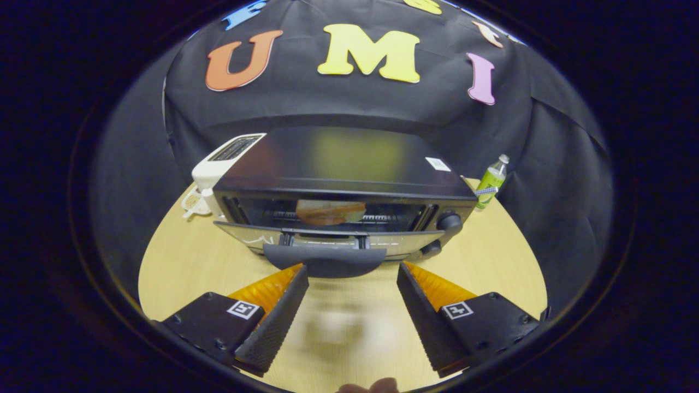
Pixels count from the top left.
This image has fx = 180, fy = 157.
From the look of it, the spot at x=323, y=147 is 24.3 cm from the camera.
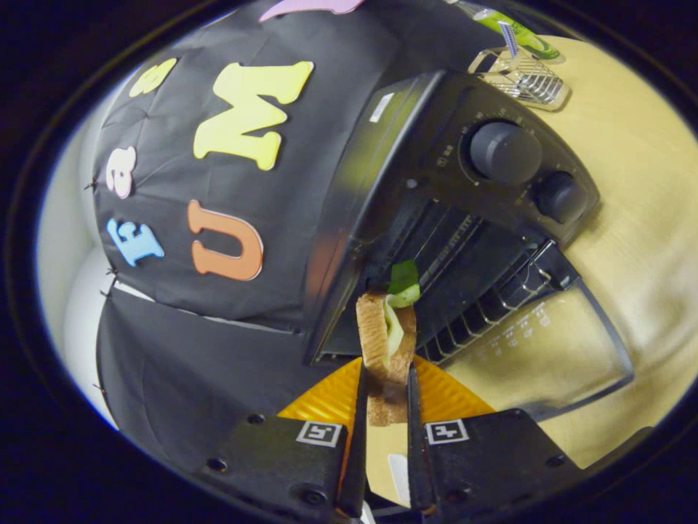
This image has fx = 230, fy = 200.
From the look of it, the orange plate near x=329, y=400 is 9.0 cm from the camera.
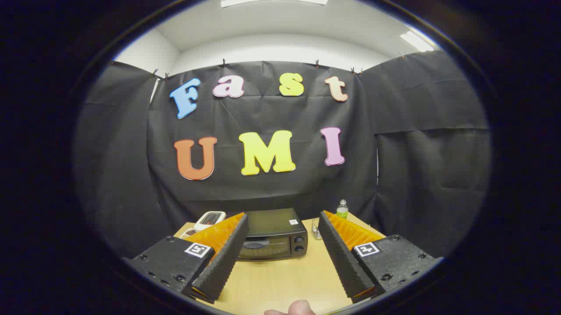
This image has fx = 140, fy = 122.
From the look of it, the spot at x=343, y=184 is 98.4 cm from the camera.
